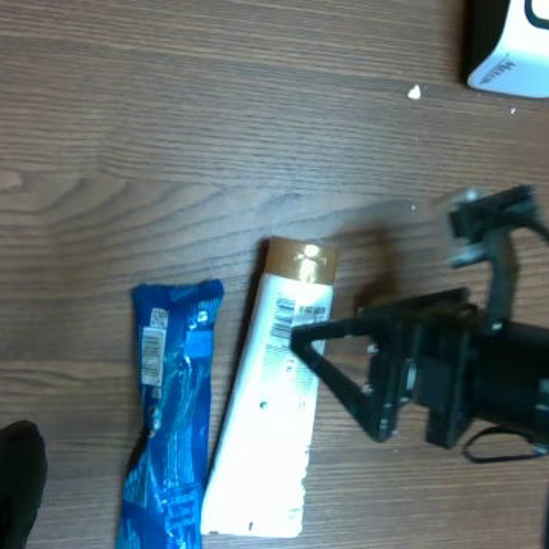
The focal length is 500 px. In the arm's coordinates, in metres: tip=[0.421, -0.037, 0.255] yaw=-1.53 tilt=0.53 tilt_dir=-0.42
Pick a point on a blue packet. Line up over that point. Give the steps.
Blue packet: pixel (176, 310)
Where the gripper would land: (206, 331)
Offset right in the picture ~ -0.019 m
Offset up in the picture ~ 0.014 m
Picture right, in the arm's axes = (cos(yaw), sin(yaw)) = (cos(-1.53), sin(-1.53)) = (0.041, -0.999)
Picture up, in the arm's axes = (-sin(yaw), cos(yaw)) = (0.999, 0.041)
Move = offset right * picture right + offset up * picture up = -0.019 * (0.041, -0.999) + 0.014 * (0.999, 0.041) = (0.013, 0.020) m
Target = tip + move = (0.421, -0.037) + (0.013, 0.020) = (0.434, -0.017) m
Length of the move = sqrt(0.013**2 + 0.020**2) = 0.024 m
Lined up before moving (within 0.02 m)? 0.024 >= 0.02, so no
